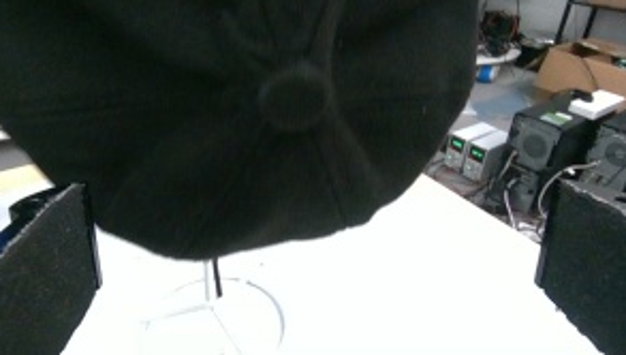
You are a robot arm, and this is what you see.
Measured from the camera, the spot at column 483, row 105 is 2.616 m away.
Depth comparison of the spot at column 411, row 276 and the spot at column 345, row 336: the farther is the spot at column 411, row 276.
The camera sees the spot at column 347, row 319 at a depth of 0.442 m.
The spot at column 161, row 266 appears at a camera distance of 0.484 m.
